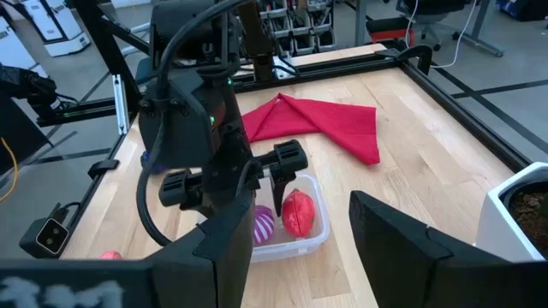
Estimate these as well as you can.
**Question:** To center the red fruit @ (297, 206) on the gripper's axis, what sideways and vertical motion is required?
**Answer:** 20 millimetres to the right / 144 millimetres down

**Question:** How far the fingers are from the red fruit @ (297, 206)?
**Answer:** 275 millimetres

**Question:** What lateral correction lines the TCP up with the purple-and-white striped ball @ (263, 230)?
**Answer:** 27 millimetres to the left

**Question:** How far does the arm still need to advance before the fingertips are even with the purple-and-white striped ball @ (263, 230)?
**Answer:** 214 millimetres

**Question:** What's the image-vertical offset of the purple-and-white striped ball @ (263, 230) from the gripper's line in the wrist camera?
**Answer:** 170 millimetres down

